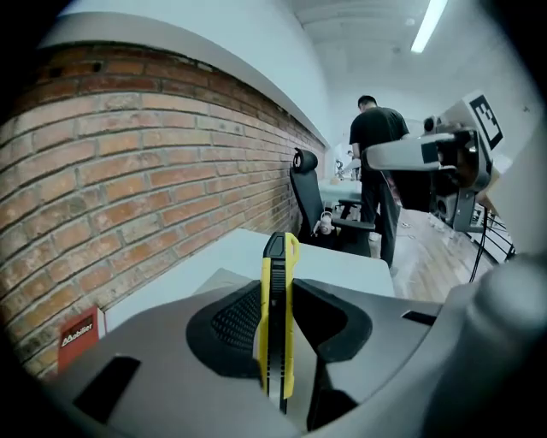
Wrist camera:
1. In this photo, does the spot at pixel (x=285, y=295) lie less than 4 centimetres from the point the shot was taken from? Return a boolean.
False
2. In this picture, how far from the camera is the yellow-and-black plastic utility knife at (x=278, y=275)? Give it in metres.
Approx. 0.101 metres
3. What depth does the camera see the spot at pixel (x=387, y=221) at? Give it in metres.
Approx. 0.909 metres
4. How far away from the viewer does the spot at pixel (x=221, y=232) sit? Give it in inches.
Approx. 20.0 inches
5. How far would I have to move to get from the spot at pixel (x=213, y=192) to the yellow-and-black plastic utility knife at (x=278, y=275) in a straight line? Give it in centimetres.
Approx. 43.8 centimetres
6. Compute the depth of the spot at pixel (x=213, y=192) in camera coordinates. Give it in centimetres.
Approx. 44.6 centimetres
